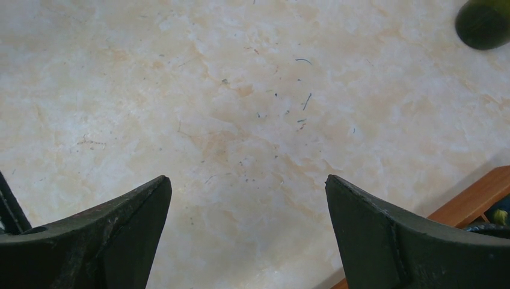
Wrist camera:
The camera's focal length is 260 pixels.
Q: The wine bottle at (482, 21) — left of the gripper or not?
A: no
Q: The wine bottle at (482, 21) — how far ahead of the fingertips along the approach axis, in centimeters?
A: about 23.7 centimeters
